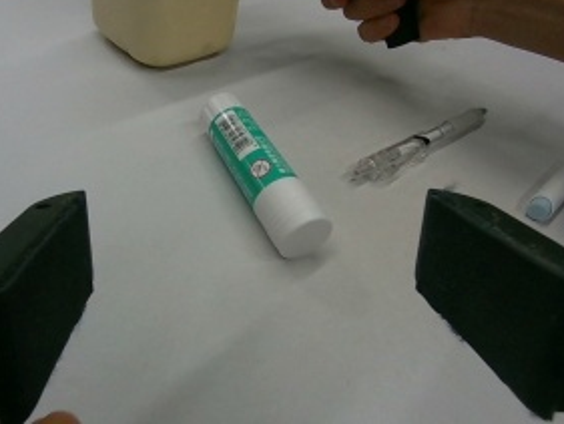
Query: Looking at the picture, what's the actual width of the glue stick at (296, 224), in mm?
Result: Around 24 mm.
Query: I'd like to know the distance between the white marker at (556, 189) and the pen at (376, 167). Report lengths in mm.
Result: Around 108 mm.
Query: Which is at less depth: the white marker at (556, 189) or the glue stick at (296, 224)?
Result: The glue stick.
